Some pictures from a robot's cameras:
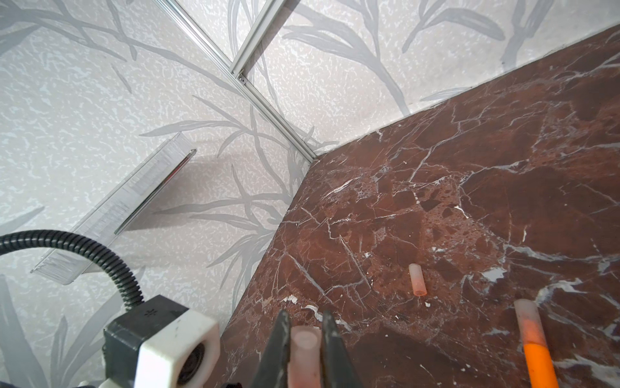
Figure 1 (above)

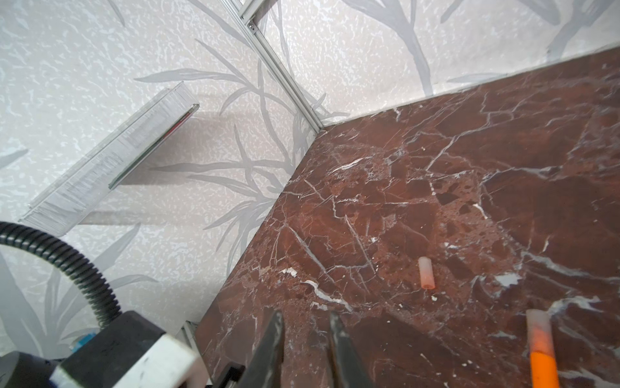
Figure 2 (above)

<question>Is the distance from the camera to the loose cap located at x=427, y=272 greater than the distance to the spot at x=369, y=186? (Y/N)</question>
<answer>N</answer>
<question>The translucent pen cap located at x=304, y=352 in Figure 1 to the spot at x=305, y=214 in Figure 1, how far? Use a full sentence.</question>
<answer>Measured in 3D, the distance from the translucent pen cap located at x=304, y=352 in Figure 1 to the spot at x=305, y=214 in Figure 1 is 57.0 centimetres.</answer>
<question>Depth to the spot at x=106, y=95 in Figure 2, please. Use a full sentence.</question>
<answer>Measured from the camera, the spot at x=106, y=95 in Figure 2 is 48.3 centimetres away.</answer>
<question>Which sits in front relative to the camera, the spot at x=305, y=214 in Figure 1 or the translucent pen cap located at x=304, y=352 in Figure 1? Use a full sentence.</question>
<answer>Of the spot at x=305, y=214 in Figure 1 and the translucent pen cap located at x=304, y=352 in Figure 1, the camera is closer to the translucent pen cap located at x=304, y=352 in Figure 1.</answer>
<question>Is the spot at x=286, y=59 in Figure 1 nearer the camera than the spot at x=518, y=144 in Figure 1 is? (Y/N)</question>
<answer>N</answer>
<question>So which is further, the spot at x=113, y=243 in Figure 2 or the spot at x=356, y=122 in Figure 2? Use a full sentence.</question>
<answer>Of the spot at x=113, y=243 in Figure 2 and the spot at x=356, y=122 in Figure 2, the one with the larger depth is the spot at x=356, y=122 in Figure 2.</answer>
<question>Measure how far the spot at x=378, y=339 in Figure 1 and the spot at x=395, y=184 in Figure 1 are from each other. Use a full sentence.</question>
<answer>Going straight from the spot at x=378, y=339 in Figure 1 to the spot at x=395, y=184 in Figure 1 covers 26.4 centimetres.</answer>
